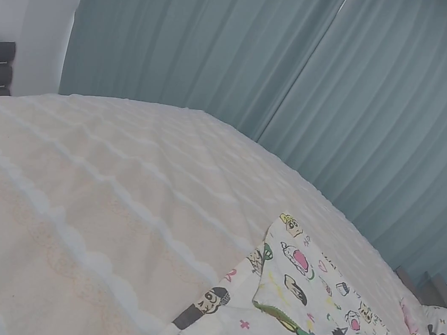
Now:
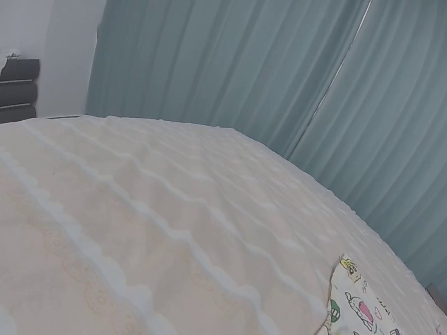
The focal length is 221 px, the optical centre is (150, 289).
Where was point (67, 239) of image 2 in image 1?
[9, 181]
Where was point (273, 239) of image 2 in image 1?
[207, 192]
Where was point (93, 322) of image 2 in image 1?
[16, 231]
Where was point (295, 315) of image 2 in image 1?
[212, 246]
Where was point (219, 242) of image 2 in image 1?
[146, 187]
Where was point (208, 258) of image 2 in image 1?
[131, 197]
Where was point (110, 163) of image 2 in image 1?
[61, 130]
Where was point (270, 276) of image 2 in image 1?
[192, 215]
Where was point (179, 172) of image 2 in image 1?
[126, 138]
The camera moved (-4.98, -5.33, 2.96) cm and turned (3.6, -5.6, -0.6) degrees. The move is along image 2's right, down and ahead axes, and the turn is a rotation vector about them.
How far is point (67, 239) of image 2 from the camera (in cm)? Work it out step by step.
In image 1: (9, 181)
Lens distortion: too large to triangulate
Depth: about 16.1 cm
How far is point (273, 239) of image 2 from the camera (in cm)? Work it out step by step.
In image 1: (207, 192)
Lens distortion: too large to triangulate
Depth: about 25.8 cm
